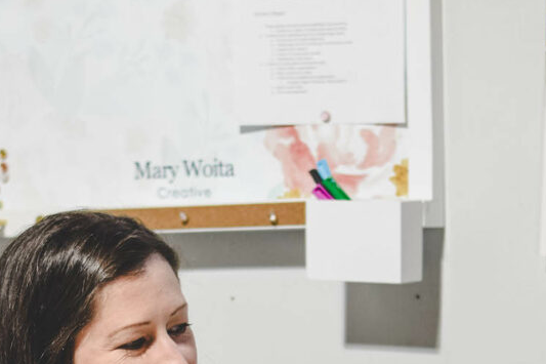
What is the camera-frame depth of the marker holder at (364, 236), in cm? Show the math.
Opposite edges: (305, 241), (422, 241)
True size across the line of sight ≈ 13.6 cm
Apparent size = 422 - 305 = 117 px
Focal length ≈ 2610 px
Depth = focal length * true size / apparent size = 2610 * 13.6 / 117 = 303.4 cm
